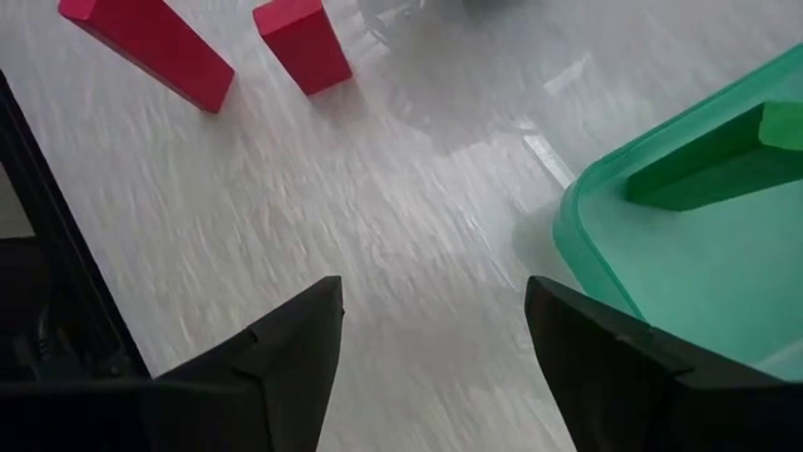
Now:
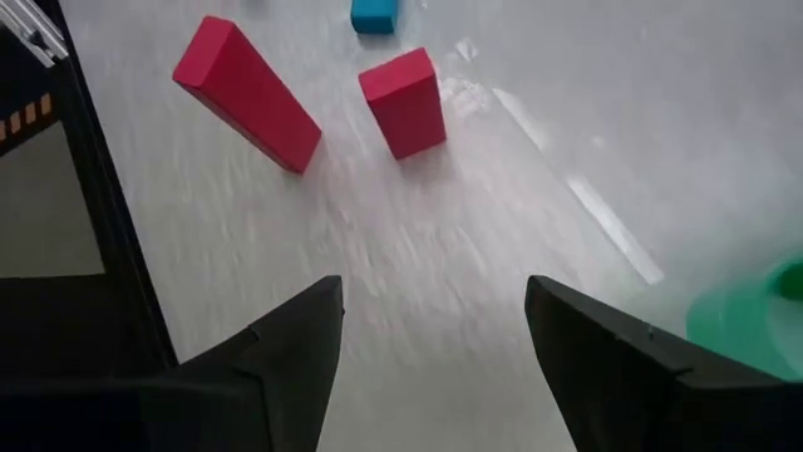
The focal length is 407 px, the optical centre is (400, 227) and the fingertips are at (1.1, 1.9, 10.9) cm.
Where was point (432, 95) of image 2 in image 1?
[327, 31]
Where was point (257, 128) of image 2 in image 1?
[161, 66]
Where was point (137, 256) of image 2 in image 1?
[60, 204]
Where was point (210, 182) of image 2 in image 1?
[127, 125]
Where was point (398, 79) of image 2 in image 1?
[288, 14]
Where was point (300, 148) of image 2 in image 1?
[212, 87]
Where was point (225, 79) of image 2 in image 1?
[116, 13]
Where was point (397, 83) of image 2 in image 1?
[287, 17]
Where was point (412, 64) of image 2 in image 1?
[300, 0]
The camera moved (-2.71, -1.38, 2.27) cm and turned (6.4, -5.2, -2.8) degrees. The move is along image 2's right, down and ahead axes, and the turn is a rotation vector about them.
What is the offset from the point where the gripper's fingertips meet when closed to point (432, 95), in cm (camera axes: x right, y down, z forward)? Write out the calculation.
In image 1: (327, 31)
Lens distortion: small
Corrected for the turn = (327, 31) rotated by (-6.4, 5.2, 2.8) degrees = (375, 84)
Parallax in x = 375 − 432 = -57 px
Pixels from centre = 375 − 400 = -25 px
Depth = (focal length × move right − pixels from centre × move ahead) / parallax = (407 × (-2.71) − (-25) × 2.27) / (-57) = (-1102.97 − (-56.75)) / (-57) = -1046.22 / (-57) = 18.4 cm
Right of the camera = (x − centre x) × depth / focal length = (432 − 400) × 18.4 / 407 = 1.4 cm
Down from the camera = (y − centre y) × depth / focal length = (95 − 227) × 18.4 / 407 = -6.0 cm
Offset = (right, down, depth) − fingertips = (1.4, -6.0, 18.4) − (1.1, 1.9, 10.9) = (0.3, -7.9, 7.5) cm
Would the fingertips close on that exact spot? no
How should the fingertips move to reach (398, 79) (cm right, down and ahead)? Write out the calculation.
In image 1: (288, 14)
Lens distortion: small
Corrected for the turn = (288, 14) rotated by (-6.4, 5.2, 2.8) degrees = (340, 68)
Parallax in x = 340 − 398 = -58 px
Pixels from centre = 340 − 400 = -60 px
Depth = (focal length × move right − pixels from centre × move ahead) / parallax = (407 × (-2.71) − (-60) × 2.27) / (-58) = (-1102.97 − (-136.2)) / (-58) = -966.77 / (-58) = 16.7 cm
Right of the camera = (x − centre x) × depth / focal length = (398 − 400) × 16.7 / 407 = -0.1 cm
Down from the camera = (y − centre y) × depth / focal length = (79 − 227) × 16.7 / 407 = -6.1 cm
Offset = (right, down, depth) − fingertips = (-0.1, -6.1, 16.7) − (1.1, 1.9, 10.9) = (-1.2, -8.0, 5.8) cm
Would the fingertips close on that exact spot? no
